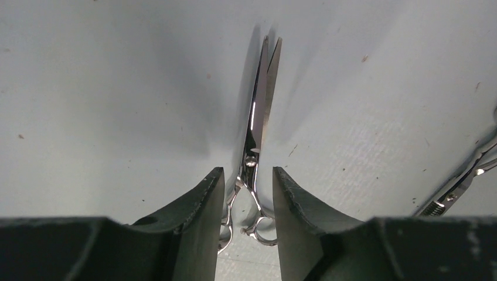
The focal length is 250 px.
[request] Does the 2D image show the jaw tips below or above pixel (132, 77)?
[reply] below
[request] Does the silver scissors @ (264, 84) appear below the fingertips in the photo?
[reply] no
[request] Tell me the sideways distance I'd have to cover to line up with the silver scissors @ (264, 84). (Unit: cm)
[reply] right 1cm
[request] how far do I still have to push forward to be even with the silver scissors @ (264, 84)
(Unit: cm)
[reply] 3cm
